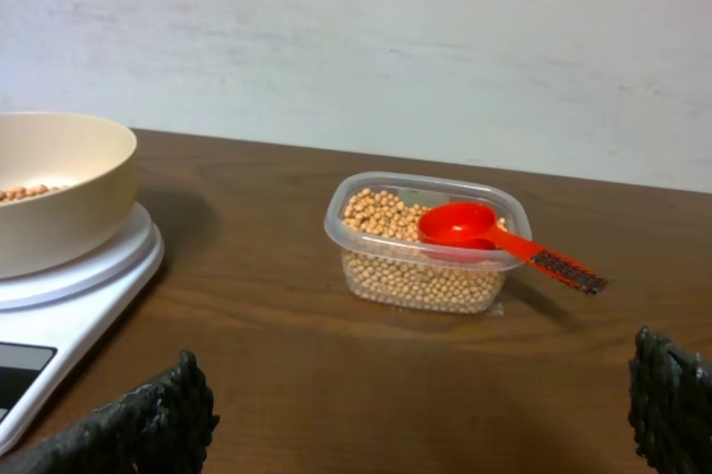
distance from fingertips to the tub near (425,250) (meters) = 0.206
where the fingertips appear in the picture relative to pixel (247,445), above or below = above
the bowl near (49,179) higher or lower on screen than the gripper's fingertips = higher
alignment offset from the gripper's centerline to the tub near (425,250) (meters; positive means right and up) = (0.011, -0.063)
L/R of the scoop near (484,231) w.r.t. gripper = right
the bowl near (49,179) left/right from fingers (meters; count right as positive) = -0.302
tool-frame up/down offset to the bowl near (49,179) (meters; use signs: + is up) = -0.034
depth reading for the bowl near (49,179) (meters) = 0.355
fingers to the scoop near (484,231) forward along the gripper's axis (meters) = 0.233
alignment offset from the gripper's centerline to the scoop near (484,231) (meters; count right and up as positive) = (0.058, -0.064)
